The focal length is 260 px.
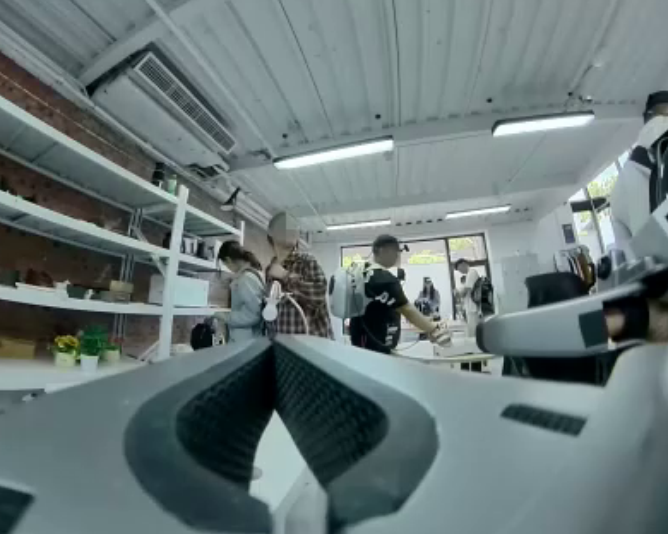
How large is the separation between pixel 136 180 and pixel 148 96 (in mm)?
773

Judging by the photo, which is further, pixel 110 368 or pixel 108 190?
pixel 108 190

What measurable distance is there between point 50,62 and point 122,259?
1.762 m

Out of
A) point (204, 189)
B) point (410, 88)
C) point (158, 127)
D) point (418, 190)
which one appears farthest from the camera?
point (418, 190)

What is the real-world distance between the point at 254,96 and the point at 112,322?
2.434 meters

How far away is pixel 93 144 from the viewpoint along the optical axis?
139.7 cm

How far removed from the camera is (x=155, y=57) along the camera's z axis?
1133 millimetres

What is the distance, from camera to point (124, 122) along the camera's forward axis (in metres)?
1.558

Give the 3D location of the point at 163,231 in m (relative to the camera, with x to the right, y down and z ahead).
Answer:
(-1.760, -0.313, 2.304)

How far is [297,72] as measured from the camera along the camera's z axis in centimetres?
176.2

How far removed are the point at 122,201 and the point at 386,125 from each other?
2.780 metres

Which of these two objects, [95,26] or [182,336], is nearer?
[95,26]

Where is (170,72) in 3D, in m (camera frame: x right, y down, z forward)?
(-1.166, -1.429, 1.309)

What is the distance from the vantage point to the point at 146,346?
83.84 inches

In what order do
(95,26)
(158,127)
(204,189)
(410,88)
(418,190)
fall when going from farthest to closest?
(418,190) > (204,189) > (410,88) > (158,127) > (95,26)

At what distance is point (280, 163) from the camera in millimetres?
2486

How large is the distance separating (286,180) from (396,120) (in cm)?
186.9

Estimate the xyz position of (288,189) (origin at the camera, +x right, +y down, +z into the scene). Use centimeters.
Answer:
(-71.6, -126.3, 404.2)

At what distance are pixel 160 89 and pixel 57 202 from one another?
1.191 metres

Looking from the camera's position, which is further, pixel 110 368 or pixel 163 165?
pixel 163 165

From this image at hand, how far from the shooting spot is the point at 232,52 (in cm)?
144.1

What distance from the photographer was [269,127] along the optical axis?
2446 mm

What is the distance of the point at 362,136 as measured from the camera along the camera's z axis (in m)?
2.708
